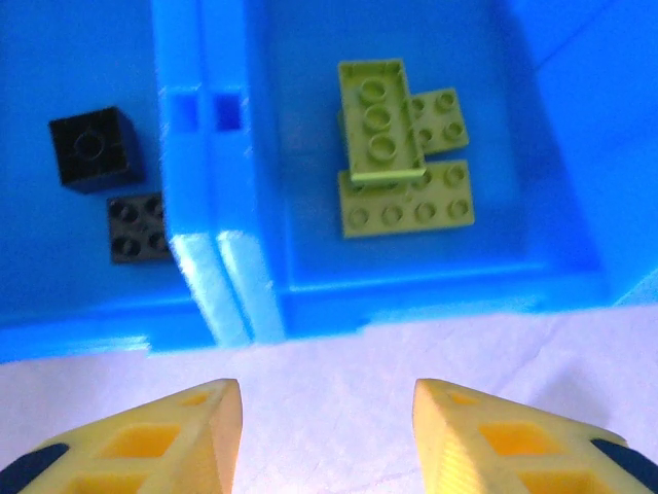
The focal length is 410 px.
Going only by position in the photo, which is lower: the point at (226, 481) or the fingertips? the point at (226, 481)
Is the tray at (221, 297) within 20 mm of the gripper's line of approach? no
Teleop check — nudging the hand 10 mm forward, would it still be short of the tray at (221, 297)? yes
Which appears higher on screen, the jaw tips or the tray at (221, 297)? the tray at (221, 297)
